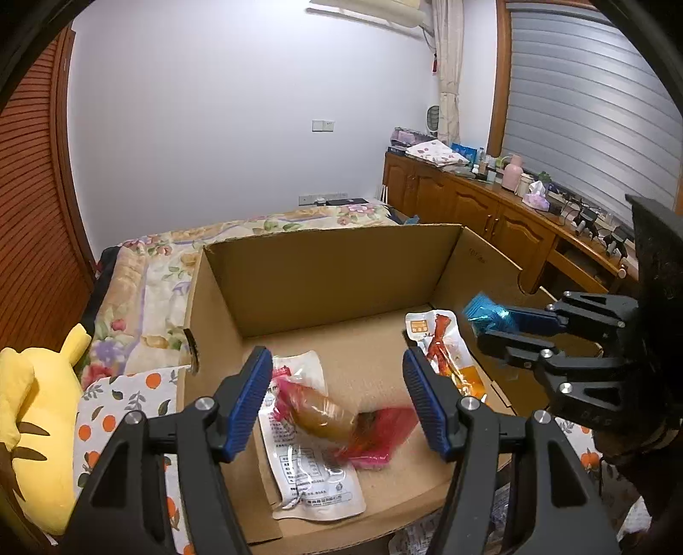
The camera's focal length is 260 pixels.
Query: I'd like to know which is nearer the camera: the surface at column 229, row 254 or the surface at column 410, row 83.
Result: The surface at column 229, row 254
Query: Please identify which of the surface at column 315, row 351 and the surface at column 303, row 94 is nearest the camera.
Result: The surface at column 315, row 351
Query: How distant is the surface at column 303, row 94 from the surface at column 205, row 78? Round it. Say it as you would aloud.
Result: Seventy centimetres
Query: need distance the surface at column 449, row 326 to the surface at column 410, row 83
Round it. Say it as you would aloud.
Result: Two hundred twenty-five centimetres
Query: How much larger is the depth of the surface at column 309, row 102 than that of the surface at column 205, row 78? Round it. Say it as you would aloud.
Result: Forty centimetres
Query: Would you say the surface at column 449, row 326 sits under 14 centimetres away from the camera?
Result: No
